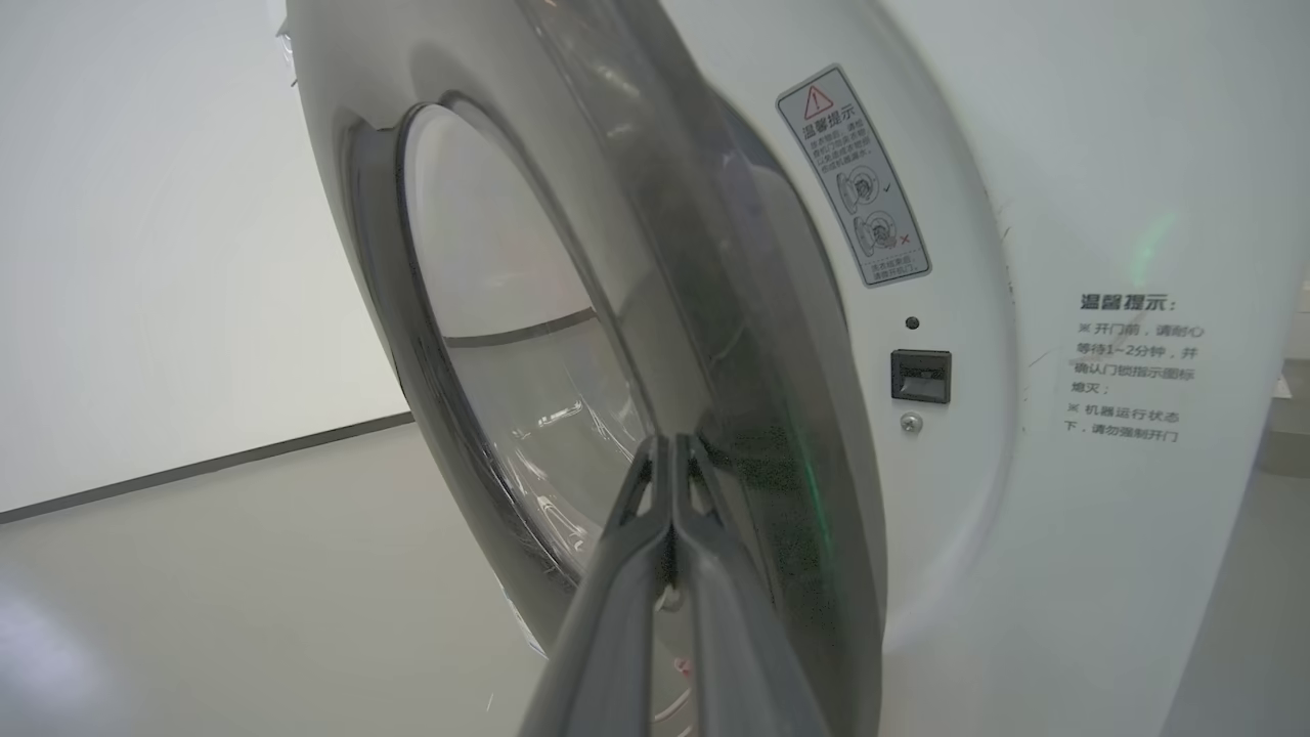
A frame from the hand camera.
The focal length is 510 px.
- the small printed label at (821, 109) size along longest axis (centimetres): 8.0
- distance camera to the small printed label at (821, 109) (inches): 7.1
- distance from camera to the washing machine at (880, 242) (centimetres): 18.5
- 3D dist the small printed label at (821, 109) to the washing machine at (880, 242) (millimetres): 53
